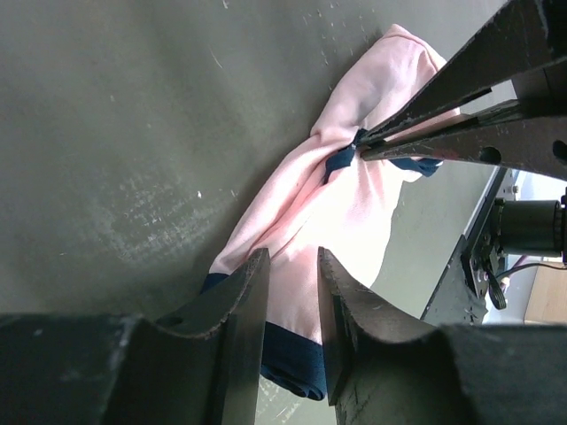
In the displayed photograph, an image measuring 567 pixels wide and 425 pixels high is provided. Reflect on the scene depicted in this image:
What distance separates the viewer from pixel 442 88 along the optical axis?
5.29 inches

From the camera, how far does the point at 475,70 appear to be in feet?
0.384

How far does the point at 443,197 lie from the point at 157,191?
0.885 feet

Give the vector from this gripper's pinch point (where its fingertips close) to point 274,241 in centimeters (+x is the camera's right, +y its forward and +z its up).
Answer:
(-0.7, 0.1, 0.7)

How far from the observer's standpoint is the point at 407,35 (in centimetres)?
21.4

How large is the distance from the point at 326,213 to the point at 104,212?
0.098m

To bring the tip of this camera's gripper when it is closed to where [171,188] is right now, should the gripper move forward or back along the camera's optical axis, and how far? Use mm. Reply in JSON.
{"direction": "back", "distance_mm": 24}

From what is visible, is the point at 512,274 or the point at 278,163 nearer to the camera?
the point at 278,163

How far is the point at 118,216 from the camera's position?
11.2cm

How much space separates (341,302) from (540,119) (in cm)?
8.2

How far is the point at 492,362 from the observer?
3.1 cm

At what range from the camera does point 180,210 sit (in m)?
0.128

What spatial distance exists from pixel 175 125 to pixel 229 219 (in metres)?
0.042

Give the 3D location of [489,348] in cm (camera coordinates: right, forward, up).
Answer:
(1.9, 3.2, -1.3)

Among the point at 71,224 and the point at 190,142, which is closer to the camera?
the point at 71,224

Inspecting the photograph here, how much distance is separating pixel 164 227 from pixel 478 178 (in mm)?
374

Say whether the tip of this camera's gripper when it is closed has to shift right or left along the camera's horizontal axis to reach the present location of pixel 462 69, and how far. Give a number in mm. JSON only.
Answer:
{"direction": "right", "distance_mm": 61}

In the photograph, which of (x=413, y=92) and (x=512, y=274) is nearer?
(x=413, y=92)

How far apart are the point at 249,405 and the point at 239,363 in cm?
2.6

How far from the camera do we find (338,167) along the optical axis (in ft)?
0.560

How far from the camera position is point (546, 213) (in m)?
0.357

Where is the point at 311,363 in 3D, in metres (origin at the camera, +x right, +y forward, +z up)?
(0.009, 0.140, -0.061)

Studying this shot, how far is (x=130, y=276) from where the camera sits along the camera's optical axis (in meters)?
0.115

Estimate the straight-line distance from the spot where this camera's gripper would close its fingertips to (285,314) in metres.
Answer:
0.025

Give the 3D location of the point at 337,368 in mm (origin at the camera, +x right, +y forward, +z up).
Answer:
(11, 77, -35)

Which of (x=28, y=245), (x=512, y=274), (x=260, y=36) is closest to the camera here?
(x=28, y=245)

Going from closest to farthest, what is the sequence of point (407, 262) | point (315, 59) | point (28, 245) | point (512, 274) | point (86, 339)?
point (86, 339) → point (28, 245) → point (315, 59) → point (407, 262) → point (512, 274)
